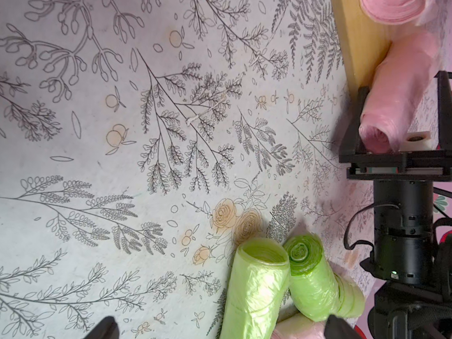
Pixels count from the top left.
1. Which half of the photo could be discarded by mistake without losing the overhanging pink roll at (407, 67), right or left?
left
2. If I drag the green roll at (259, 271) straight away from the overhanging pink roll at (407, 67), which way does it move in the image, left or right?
left
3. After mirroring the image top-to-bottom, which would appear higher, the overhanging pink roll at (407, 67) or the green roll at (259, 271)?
the green roll
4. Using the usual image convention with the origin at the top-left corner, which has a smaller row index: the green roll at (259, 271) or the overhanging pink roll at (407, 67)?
the overhanging pink roll
